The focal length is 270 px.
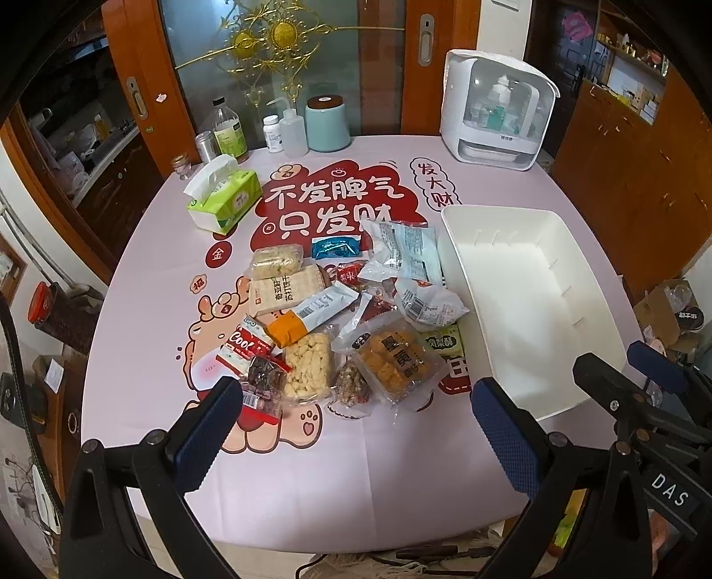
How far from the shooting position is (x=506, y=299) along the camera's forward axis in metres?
0.39

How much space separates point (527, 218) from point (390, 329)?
31.7 centimetres

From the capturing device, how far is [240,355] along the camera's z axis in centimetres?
34.4

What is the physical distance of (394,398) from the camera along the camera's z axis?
0.29 metres

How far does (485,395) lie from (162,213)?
0.75 meters

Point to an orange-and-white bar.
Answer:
(312, 316)

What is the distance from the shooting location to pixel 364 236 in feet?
1.51

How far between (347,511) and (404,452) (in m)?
0.10

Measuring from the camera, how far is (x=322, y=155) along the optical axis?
612 millimetres

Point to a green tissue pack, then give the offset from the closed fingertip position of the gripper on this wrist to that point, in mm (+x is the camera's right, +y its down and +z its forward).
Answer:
[225,201], offset (-236, -220, 308)

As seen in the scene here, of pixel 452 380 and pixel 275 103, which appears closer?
pixel 452 380

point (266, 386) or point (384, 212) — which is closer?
point (266, 386)

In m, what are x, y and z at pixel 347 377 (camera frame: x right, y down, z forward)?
(-0.007, 0.088, 0.312)

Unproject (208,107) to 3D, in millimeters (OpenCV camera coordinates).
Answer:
(-404, -540, 535)

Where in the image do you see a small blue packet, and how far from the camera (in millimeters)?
(336,246), 428 millimeters

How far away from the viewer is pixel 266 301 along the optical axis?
387mm

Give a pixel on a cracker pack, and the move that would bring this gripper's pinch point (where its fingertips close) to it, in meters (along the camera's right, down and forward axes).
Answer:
(285,292), offset (-0.100, -0.049, 0.262)

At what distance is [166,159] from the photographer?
0.63 m

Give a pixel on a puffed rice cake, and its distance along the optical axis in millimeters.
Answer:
(308, 365), 319 millimeters

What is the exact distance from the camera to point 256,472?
278mm

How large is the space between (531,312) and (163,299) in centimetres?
63.2

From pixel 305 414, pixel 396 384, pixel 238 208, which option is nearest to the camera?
pixel 396 384

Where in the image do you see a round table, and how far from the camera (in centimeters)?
(147,285), 42.9 centimeters
